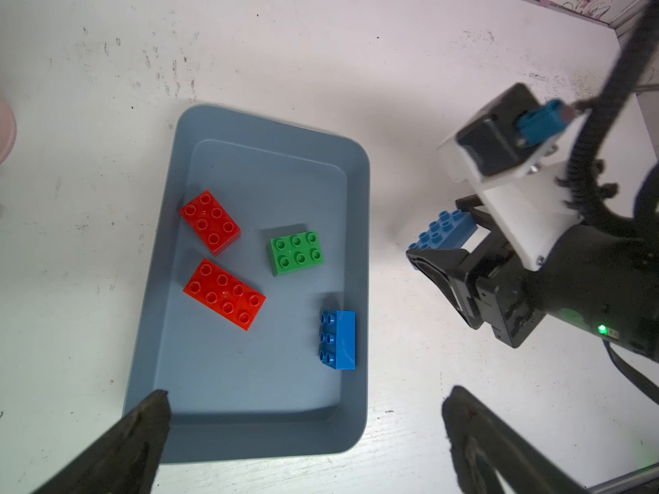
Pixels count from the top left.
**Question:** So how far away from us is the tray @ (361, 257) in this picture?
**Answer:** Around 28.3 centimetres.

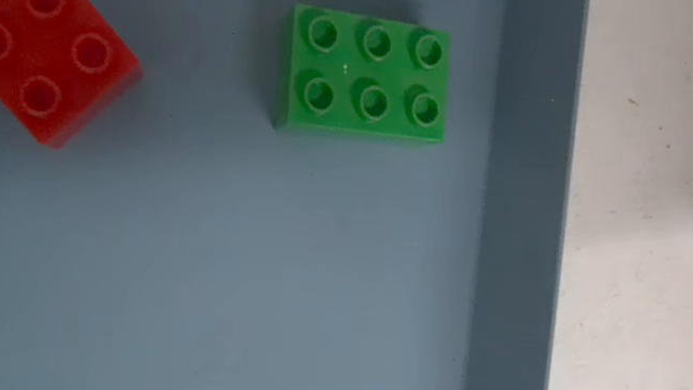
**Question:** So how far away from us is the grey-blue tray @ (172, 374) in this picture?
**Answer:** Around 21.6 centimetres.

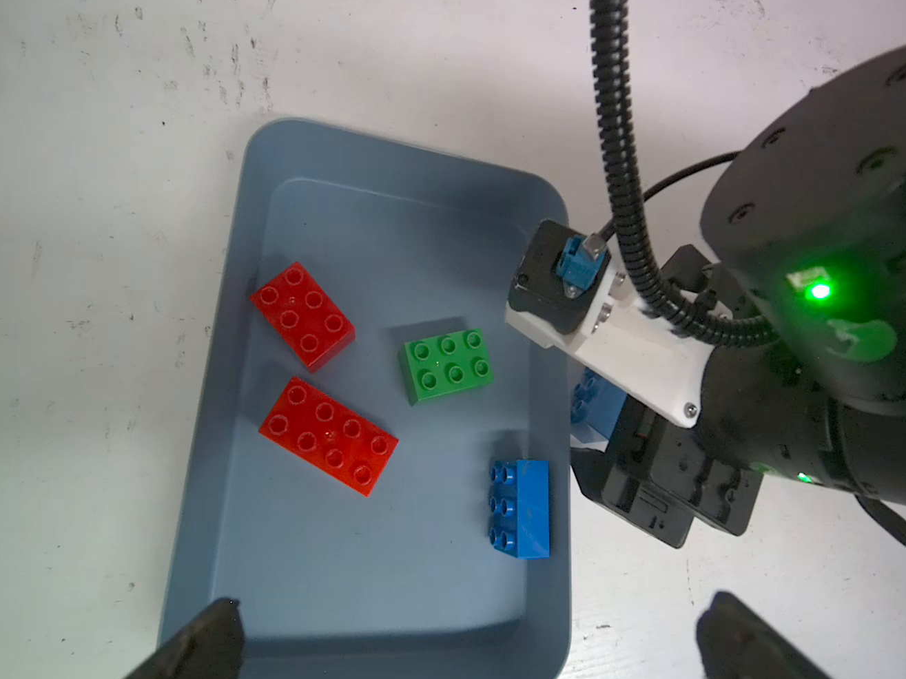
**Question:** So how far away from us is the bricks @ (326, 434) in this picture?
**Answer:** Around 23.9 centimetres.

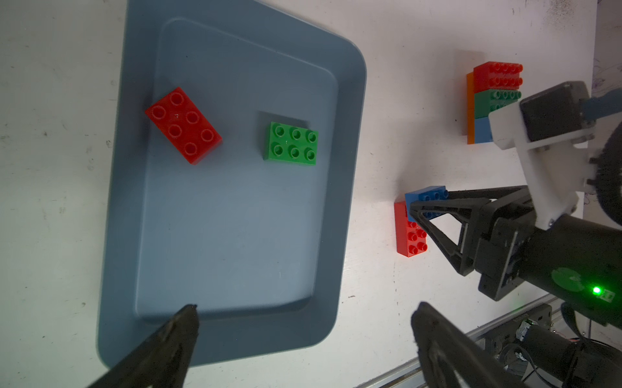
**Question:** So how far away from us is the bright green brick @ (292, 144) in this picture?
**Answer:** Around 20.5 centimetres.

